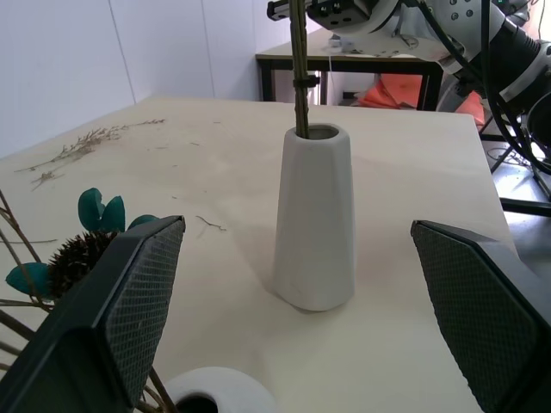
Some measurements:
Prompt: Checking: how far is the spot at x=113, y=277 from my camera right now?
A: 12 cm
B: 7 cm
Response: B

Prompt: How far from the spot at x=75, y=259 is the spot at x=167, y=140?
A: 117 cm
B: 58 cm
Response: B

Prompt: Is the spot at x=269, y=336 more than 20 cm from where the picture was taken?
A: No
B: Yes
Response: B

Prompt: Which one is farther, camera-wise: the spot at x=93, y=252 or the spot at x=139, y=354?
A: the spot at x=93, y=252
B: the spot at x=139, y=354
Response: A

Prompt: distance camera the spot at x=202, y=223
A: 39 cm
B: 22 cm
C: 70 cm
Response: A

